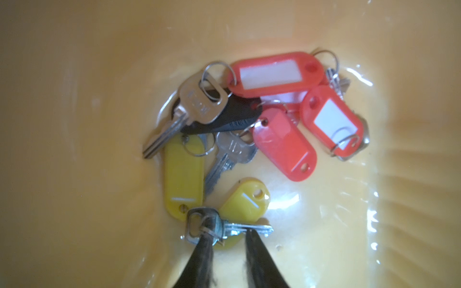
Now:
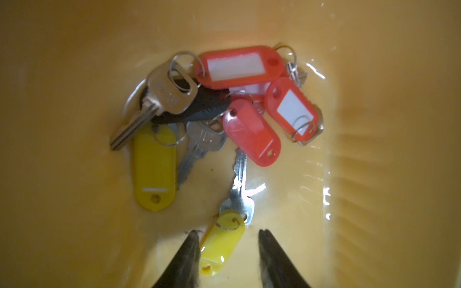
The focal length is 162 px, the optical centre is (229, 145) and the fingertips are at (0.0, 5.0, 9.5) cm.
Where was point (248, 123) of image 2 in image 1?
[280, 134]
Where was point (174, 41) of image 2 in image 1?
[207, 51]
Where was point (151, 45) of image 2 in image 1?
[185, 56]
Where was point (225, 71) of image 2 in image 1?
[258, 79]
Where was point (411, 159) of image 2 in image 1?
out of view
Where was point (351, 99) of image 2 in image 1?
[405, 109]
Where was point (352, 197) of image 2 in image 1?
[408, 227]
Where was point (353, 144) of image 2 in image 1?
[407, 162]
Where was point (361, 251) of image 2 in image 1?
out of view
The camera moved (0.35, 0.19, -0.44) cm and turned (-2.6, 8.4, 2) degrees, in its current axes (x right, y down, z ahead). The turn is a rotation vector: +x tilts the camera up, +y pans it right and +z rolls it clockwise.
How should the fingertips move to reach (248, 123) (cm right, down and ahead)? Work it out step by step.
Match in image 1: (280, 134)
Lens distortion: small
With the camera's turn undone = (280, 134) rotated by (2.6, -8.4, -2) degrees = (255, 126)
Parallax in x = 255 - 248 = 7 px, too small to triangulate
Depth by eye ~ 9.3 cm
Right of the camera ~ 1.1 cm
Down from the camera ~ -1.1 cm
From the fingertips = (right, down, depth) - fingertips = (1.1, -1.1, 9.3) - (0.0, 5.0, 9.5) = (1.1, -6.1, -0.2) cm
Between the fingers? no
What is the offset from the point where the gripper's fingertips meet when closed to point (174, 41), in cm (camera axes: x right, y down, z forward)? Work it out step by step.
Match in image 1: (207, 51)
Lens distortion: small
With the camera's turn undone = (207, 51) rotated by (2.6, -8.4, -2) degrees = (177, 39)
Parallax in x = 177 - 174 = 3 px, too small to triangulate
Depth by eye ~ 7.8 cm
Right of the camera ~ -2.7 cm
Down from the camera ~ -4.7 cm
From the fingertips = (right, down, depth) - fingertips = (-2.7, -4.7, 7.8) - (0.0, 5.0, 9.5) = (-2.7, -9.7, -1.7) cm
Between the fingers? no
